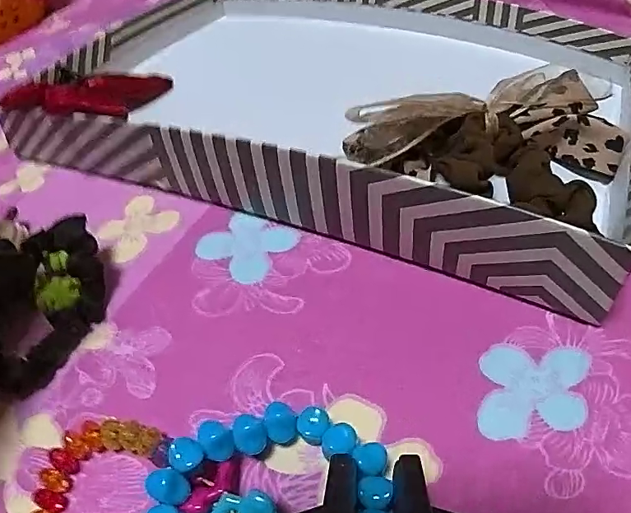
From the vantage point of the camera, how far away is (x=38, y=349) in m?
0.156

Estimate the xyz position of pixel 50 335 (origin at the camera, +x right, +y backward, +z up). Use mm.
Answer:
(-94, -160, -24)

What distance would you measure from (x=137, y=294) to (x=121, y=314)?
0.033ft

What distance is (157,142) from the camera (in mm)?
196

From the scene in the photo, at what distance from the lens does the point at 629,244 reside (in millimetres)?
133

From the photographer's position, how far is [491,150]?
18.4 centimetres

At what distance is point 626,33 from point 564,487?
446 millimetres

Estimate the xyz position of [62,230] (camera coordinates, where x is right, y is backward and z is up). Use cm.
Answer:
(-9.8, -18.0, 1.3)

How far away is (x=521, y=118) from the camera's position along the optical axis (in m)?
0.201

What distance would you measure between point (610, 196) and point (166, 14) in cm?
33.0

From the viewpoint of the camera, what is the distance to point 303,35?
34.6 cm

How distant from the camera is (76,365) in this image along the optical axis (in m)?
0.159

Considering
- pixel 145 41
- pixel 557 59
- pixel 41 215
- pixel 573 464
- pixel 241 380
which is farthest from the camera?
pixel 145 41

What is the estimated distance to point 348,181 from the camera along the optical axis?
16.2 cm

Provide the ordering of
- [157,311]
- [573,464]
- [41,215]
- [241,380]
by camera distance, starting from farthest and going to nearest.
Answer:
1. [41,215]
2. [157,311]
3. [241,380]
4. [573,464]

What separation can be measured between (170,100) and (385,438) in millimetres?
239

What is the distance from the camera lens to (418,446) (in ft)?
0.420

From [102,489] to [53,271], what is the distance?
88mm

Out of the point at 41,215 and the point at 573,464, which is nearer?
the point at 573,464

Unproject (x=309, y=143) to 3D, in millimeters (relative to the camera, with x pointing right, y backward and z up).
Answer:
(-3, -236, 53)

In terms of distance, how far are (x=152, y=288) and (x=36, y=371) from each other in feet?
0.172

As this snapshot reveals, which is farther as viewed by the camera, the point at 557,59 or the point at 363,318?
the point at 557,59

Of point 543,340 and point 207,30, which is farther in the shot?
point 207,30
